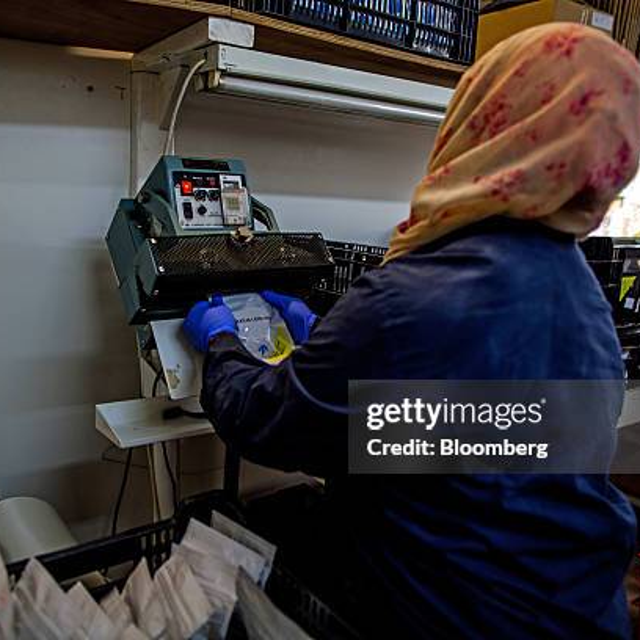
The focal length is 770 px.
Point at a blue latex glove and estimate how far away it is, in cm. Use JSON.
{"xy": [292, 314], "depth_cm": 127.9}
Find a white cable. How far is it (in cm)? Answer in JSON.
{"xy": [176, 110], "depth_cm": 147.4}
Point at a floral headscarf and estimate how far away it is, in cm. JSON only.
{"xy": [537, 137], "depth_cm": 89.9}
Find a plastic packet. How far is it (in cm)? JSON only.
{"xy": [261, 327], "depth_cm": 127.3}
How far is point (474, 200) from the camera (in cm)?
92.6
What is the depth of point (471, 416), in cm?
95.8
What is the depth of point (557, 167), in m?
0.892
